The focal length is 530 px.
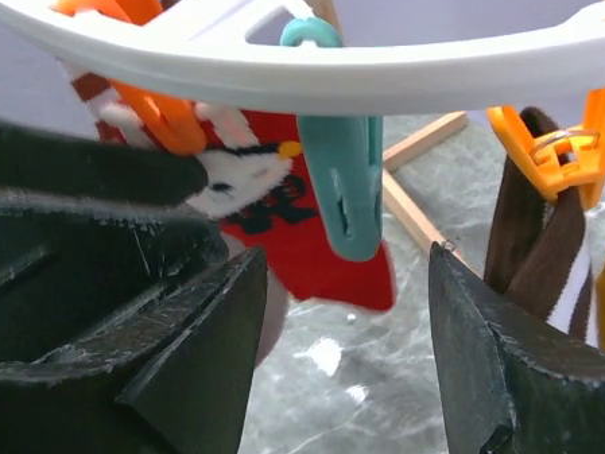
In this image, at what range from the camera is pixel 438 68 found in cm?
8.8

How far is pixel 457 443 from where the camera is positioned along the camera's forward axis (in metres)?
0.101

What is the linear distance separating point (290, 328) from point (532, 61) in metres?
0.478

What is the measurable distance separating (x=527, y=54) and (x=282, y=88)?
4.4 centimetres

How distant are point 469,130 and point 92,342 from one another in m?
0.586

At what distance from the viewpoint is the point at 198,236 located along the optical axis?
127 millimetres

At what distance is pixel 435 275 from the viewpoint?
128 mm

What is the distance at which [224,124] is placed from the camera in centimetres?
17.7

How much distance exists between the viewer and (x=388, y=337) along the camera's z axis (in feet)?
1.668

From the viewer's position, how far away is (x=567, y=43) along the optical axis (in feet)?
0.279

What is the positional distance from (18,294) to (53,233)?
1.4cm

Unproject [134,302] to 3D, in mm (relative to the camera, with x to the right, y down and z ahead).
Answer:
(-38, 17, 126)

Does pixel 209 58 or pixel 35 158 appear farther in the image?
pixel 35 158

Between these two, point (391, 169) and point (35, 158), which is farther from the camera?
point (391, 169)

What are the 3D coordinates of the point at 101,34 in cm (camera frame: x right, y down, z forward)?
(-4.1, -3.9, 11.1)

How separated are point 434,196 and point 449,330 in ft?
1.586

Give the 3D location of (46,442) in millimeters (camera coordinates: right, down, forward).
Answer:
(-26, 22, 58)

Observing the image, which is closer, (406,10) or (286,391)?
(286,391)

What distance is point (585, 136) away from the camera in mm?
128

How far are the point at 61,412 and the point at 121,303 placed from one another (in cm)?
7.1

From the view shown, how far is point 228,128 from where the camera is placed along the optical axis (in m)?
0.179

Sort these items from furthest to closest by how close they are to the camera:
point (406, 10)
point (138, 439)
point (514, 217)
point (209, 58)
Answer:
point (406, 10)
point (514, 217)
point (209, 58)
point (138, 439)

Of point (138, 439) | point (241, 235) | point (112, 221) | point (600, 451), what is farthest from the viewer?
point (241, 235)
